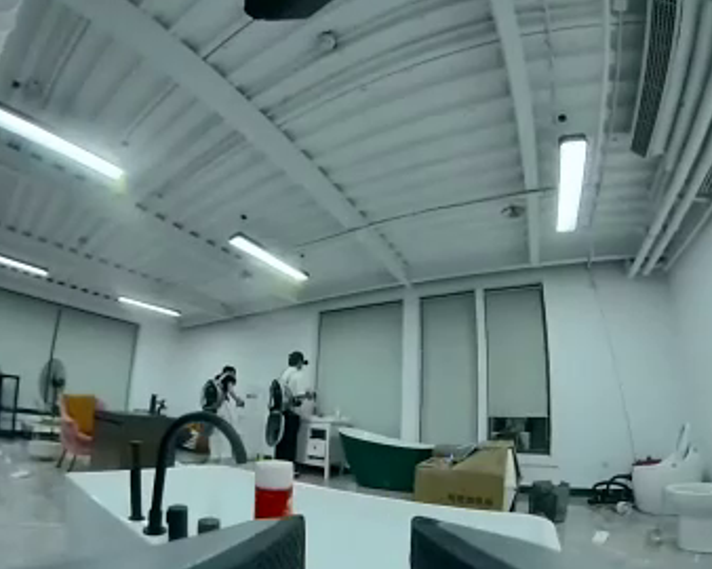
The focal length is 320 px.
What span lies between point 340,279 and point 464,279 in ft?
6.131

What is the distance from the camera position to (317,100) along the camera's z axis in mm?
2224

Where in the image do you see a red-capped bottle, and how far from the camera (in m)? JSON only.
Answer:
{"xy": [272, 494], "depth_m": 0.377}

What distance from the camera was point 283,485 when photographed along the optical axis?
0.388 meters

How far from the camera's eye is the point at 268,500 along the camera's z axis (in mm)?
373

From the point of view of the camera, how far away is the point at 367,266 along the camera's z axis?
4588mm

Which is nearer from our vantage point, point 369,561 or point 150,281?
point 369,561

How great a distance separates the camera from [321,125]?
2.447 meters

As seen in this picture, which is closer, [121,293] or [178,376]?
[121,293]

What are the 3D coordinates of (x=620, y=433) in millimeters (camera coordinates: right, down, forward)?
(3027, 1506, 2715)

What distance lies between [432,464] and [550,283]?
2865 mm

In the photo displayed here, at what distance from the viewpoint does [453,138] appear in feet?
8.144

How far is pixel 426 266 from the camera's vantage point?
14.833 ft

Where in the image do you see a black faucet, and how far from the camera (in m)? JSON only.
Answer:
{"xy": [159, 483], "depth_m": 0.519}

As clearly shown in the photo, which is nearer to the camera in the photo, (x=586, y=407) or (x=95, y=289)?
(x=586, y=407)

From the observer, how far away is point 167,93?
2.060 metres

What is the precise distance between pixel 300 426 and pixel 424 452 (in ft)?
5.972

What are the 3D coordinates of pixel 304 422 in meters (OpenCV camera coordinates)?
(-0.737, 1.916, 4.140)

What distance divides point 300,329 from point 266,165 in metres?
3.188
